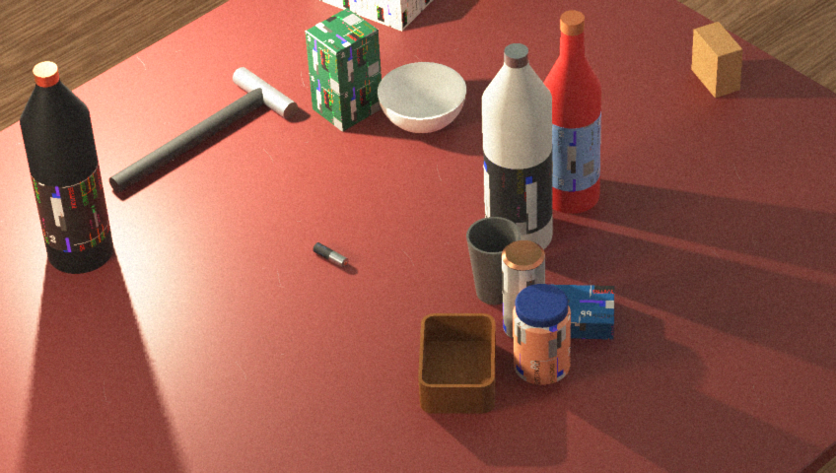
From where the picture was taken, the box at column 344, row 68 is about 3.18 meters away.
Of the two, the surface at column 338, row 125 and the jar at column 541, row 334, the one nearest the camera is the jar at column 541, row 334.
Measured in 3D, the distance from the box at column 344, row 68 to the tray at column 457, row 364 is 0.49 meters.
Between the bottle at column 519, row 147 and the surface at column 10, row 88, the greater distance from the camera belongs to the surface at column 10, row 88.
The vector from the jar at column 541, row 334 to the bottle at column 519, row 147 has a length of 0.25 meters.
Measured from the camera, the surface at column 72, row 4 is 4.78 meters away.
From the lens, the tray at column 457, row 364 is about 2.92 meters away.
